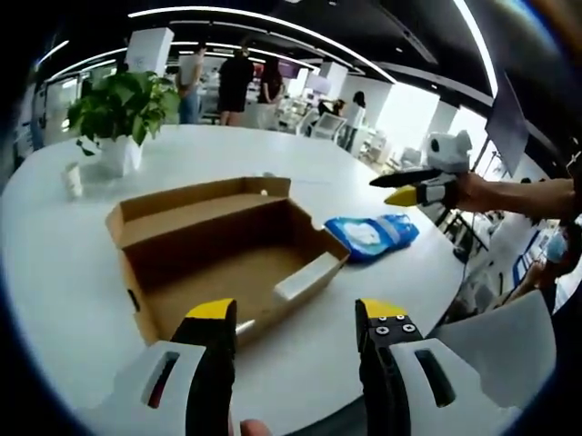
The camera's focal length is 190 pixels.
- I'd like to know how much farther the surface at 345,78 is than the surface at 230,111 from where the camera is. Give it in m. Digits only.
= 2.9
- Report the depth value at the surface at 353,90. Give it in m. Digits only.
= 5.2
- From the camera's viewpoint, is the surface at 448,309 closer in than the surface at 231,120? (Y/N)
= Y
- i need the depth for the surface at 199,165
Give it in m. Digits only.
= 0.5
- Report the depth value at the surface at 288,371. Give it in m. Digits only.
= 0.2
